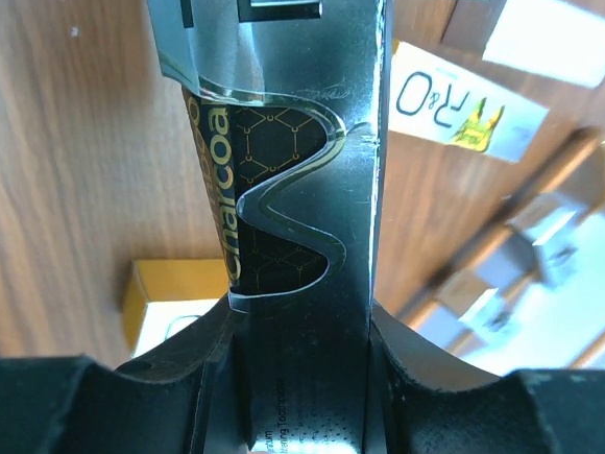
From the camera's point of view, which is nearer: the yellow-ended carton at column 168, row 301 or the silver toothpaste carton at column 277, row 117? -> silver toothpaste carton
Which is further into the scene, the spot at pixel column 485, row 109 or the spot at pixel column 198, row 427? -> spot at pixel column 485, row 109
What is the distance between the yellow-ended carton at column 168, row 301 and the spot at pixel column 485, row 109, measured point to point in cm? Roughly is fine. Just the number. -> 25
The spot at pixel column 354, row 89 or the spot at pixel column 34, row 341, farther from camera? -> spot at pixel column 34, row 341
